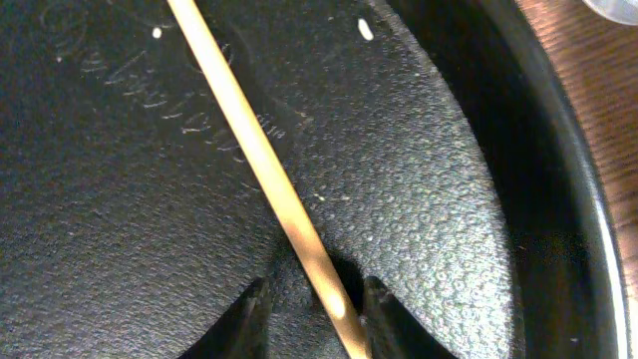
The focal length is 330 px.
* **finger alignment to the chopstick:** 1.6 cm to the left, then 3.7 cm up
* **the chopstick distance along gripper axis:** 1.9 cm
